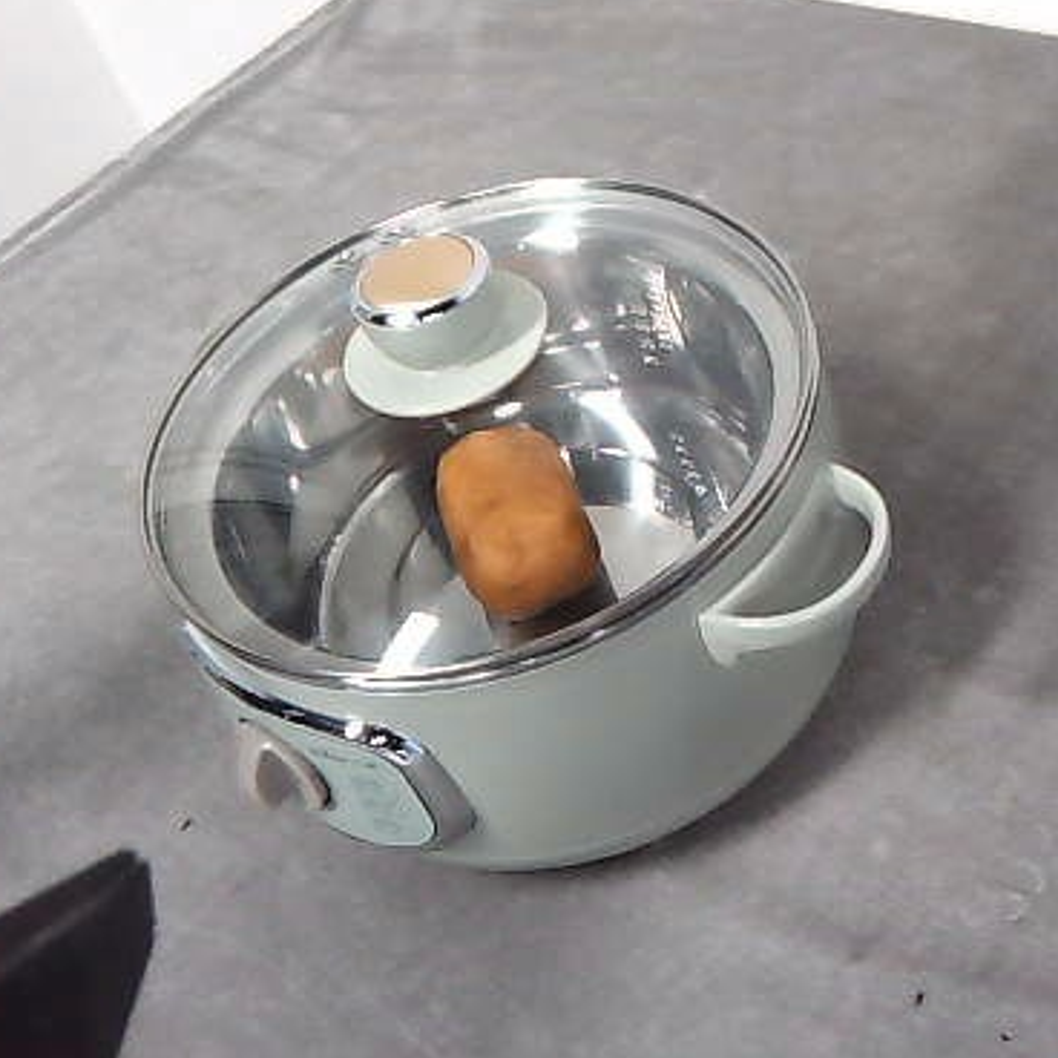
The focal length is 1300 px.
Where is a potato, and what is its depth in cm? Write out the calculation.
Position in the image: (521, 527)
Endpoints: (450, 544), (580, 497)
Apparent size = sqrt((580 - 450)**2 + (544 - 497)**2) = 138 px
True size ~ 5.1 cm
Depth = focal length * true size / apparent size = 1300 * 5.1 / 138 = 48.0 cm
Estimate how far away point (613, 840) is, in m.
0.443
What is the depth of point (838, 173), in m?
0.709
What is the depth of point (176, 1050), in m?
0.471
